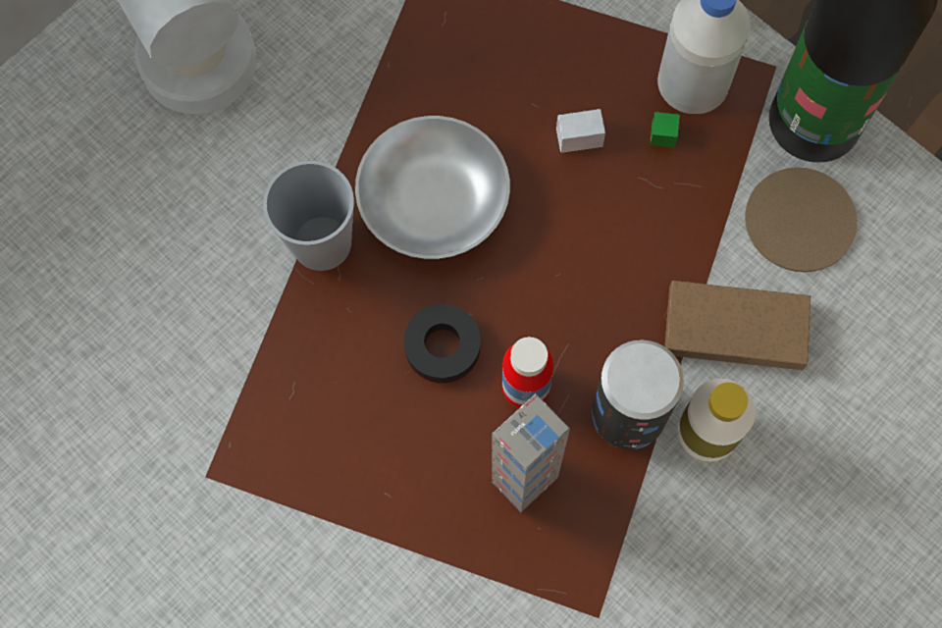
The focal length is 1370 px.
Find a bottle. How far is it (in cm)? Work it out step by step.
Location: (716, 419)
Edges: (689, 402), (743, 438)
Size in the image = √((743 - 689)² + (438 - 402)²) = 65 px
Physical size ≈ 5.3 cm
Distance = focal length · physical size / size in the image = 1370 · 5.3 / 65 = 111.7 cm
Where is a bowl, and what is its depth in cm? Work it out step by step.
Location: (432, 186)
Edges: (432, 116), (432, 257)
Size in the image = 257 - 116 = 141 px
Physical size ≈ 13.5 cm
Distance = focal length · physical size / size in the image = 1370 · 13.5 / 141 = 131.2 cm
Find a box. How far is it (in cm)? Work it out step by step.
Location: (738, 325)
Edges: (667, 317), (808, 333)
Size in the image = √((808 - 667)² + (333 - 317)²) = 142 px
Physical size ≈ 12.6 cm
Distance = focal length · physical size / size in the image = 1370 · 12.6 / 142 = 121.6 cm
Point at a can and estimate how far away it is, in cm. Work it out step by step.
Location: (637, 393)
Edges: (601, 377), (671, 412)
Size in the image = √((671 - 601)² + (412 - 377)²) = 78 px
Physical size ≈ 6.2 cm
Distance = focal length · physical size / size in the image = 1370 · 6.2 / 78 = 108.9 cm
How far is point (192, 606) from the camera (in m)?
1.167
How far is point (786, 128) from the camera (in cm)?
125.8
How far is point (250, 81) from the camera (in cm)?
131.4
